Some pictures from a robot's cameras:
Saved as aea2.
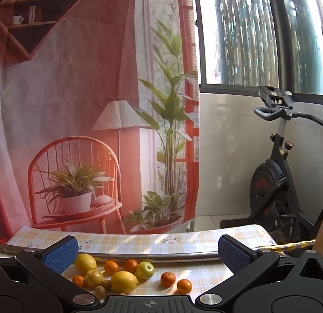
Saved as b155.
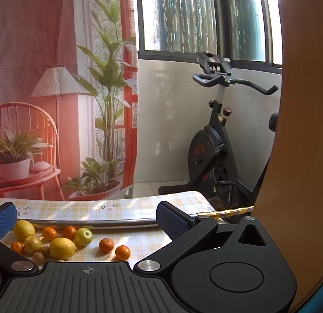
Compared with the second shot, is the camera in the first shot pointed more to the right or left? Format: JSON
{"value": "left"}
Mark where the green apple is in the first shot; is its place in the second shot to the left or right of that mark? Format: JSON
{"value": "left"}
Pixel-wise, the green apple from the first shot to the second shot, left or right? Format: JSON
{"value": "left"}
